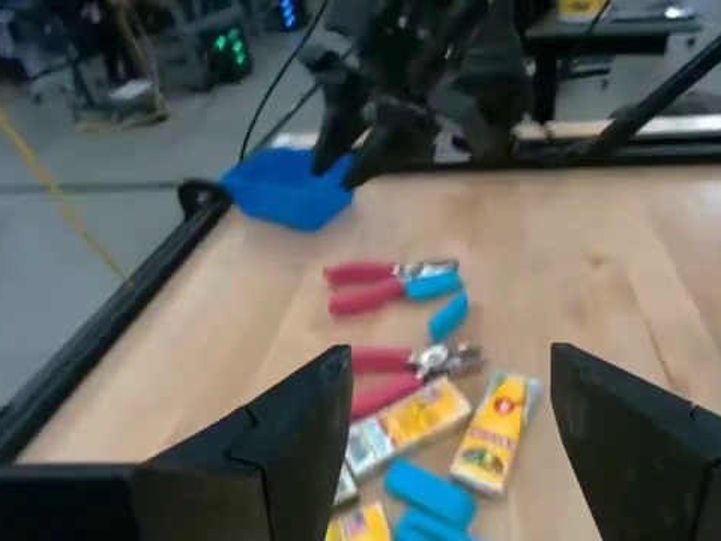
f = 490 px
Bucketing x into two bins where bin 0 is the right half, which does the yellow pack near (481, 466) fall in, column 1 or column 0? column 0
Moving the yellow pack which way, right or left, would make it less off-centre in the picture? left
